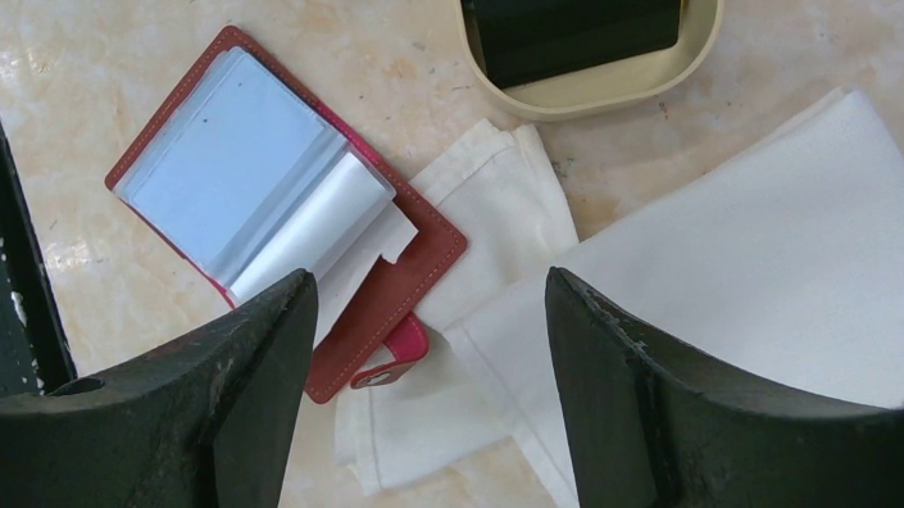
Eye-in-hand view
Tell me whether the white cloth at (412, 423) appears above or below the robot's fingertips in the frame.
Below.

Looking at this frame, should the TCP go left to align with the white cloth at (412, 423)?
Yes.

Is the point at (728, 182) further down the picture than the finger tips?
No.

